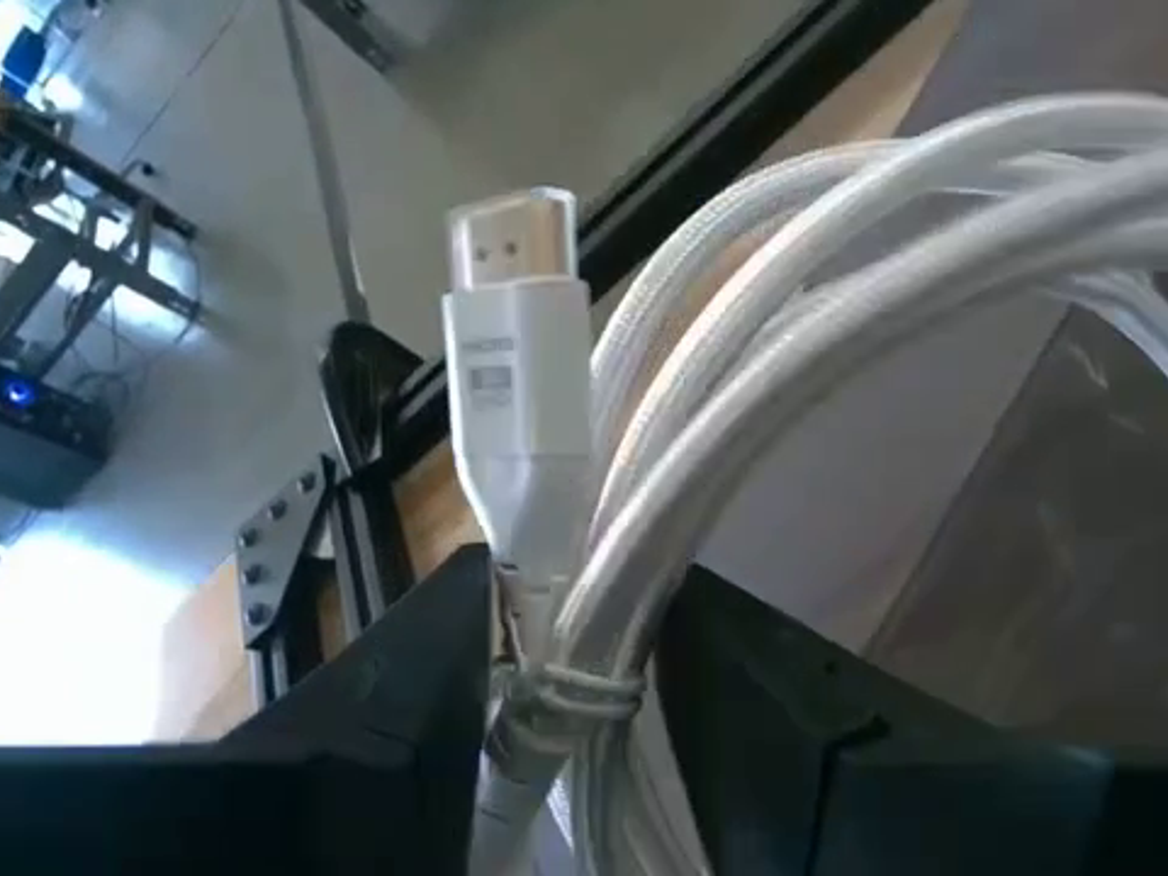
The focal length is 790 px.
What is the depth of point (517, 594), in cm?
9.4
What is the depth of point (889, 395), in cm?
20.4
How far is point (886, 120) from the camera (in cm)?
24.1
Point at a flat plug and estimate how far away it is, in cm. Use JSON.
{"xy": [517, 317], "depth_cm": 8.9}
